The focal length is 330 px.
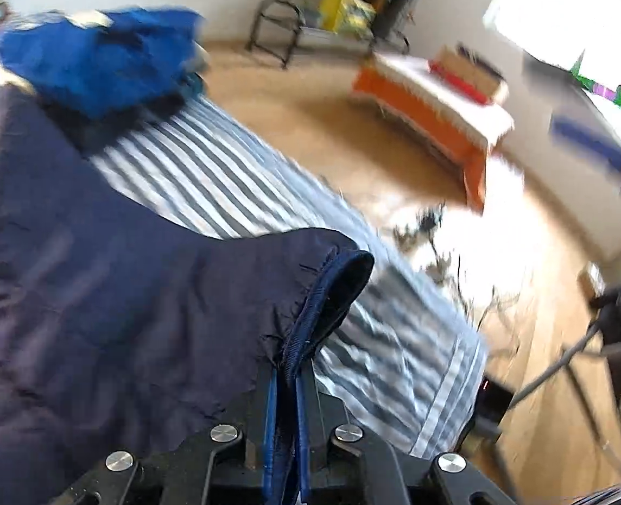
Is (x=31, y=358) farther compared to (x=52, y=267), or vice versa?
(x=52, y=267)

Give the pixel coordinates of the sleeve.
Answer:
(227,294)

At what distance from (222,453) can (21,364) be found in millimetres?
195

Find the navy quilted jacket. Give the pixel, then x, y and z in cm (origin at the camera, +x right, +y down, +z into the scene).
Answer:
(10, 320), at (-21.8, 4.5, 16.5)

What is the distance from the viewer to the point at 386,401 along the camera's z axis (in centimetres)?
25.4

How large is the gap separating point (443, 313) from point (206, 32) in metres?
1.971

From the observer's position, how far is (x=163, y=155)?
0.349m

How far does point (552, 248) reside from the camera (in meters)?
1.518

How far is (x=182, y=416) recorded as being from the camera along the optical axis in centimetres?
18.7

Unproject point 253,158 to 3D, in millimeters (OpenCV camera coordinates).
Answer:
(-70, -119, 405)

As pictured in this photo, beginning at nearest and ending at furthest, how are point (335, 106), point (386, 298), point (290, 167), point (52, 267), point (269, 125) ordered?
1. point (52, 267)
2. point (386, 298)
3. point (290, 167)
4. point (269, 125)
5. point (335, 106)

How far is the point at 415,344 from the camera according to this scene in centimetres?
30.9

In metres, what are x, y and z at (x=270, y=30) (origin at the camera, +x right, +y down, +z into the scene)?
(-0.220, -1.412, 1.763)

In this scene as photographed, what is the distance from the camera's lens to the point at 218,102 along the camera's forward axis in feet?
3.704

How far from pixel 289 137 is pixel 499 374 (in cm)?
99.2

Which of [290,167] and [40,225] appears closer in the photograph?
[40,225]

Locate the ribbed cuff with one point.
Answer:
(325, 297)

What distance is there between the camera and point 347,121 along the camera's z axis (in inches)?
53.77

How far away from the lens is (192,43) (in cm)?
37.7

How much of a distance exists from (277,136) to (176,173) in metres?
0.805
